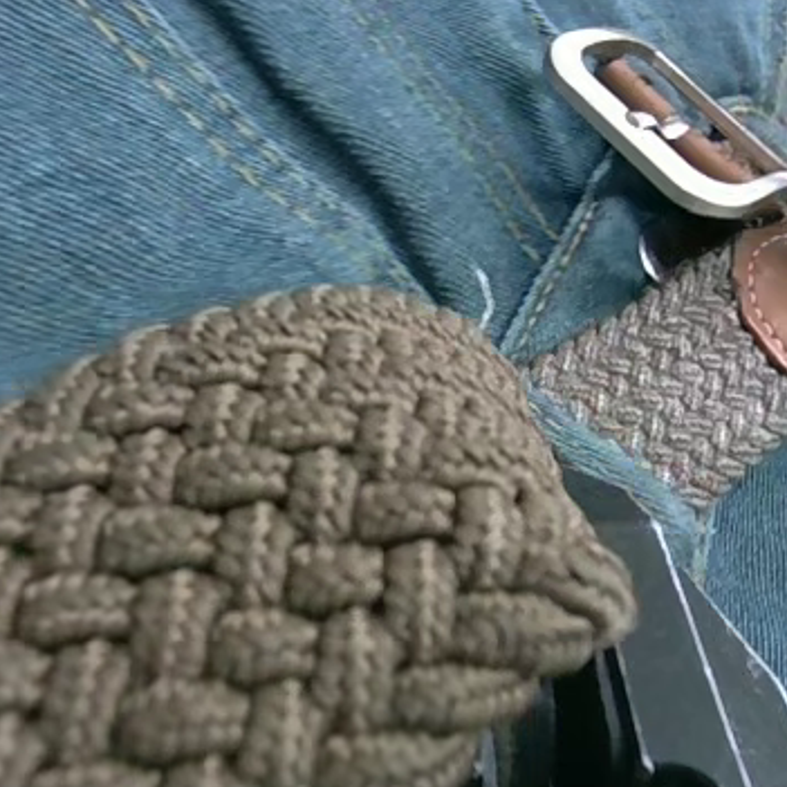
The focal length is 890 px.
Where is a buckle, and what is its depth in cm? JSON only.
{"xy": [642, 135], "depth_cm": 14.4}
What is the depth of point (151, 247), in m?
0.099
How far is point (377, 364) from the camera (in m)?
0.068
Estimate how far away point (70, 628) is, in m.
0.053
